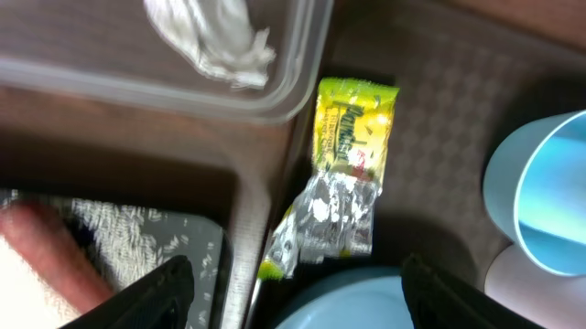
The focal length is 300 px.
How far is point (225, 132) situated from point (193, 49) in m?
0.058

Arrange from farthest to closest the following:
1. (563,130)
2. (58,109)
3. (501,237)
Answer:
(501,237), (563,130), (58,109)

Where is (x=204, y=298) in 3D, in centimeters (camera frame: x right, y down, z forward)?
(-7.0, 10.3, 22.9)

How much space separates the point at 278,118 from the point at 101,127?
0.120 m

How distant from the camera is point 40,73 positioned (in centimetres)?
18.9

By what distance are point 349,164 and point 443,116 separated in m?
0.087

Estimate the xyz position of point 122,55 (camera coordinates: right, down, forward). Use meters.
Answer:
(-0.113, -0.072, 0.192)

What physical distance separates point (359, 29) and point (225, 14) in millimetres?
91

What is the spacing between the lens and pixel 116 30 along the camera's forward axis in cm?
18.9

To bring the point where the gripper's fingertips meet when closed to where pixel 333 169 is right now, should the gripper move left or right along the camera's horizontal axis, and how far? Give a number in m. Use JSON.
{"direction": "right", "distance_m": 0.028}

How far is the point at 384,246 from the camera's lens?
23.9 centimetres

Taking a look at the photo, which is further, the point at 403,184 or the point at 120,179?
the point at 403,184

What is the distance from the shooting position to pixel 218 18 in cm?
17.6

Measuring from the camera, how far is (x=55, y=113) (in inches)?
7.65

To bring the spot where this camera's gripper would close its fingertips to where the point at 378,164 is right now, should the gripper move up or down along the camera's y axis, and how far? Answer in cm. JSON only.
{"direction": "up", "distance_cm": 3.4}

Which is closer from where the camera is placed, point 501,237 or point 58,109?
point 58,109

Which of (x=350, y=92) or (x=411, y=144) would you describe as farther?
(x=411, y=144)

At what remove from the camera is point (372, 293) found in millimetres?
242

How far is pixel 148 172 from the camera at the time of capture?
20.9 centimetres

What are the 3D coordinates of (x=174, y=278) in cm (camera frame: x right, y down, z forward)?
(-3.4, 3.2, 8.2)

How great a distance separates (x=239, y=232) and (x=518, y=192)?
192 millimetres

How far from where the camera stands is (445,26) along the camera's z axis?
0.212 metres

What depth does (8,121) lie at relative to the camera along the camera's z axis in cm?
19.2

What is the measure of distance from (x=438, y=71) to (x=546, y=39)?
3.48 inches

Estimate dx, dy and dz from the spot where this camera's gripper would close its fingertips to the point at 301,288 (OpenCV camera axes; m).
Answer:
(0.006, 0.064, 0.139)

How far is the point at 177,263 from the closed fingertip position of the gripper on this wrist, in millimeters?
35

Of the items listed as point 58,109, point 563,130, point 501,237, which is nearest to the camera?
point 58,109
